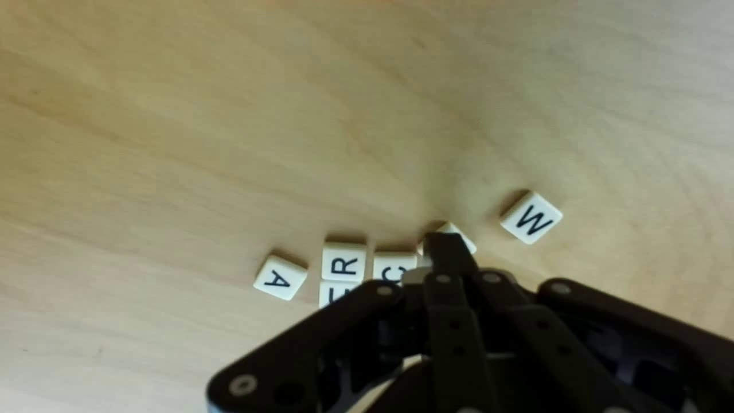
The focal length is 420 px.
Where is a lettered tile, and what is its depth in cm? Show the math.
Pixel: (534, 215)
Edges: (513, 234), (549, 202)
Size in the image = sqrt((549 - 513)**2 + (234 - 202)**2) = 48 px
Physical size ~ 1.9 cm
Depth = focal length * physical size / size in the image = 420 * 1.9 / 48 = 16.6 cm
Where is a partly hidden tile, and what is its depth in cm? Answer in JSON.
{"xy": [327, 290], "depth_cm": 18.8}
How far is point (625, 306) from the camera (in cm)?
11.3
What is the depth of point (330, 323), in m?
0.10
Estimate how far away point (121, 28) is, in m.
0.13
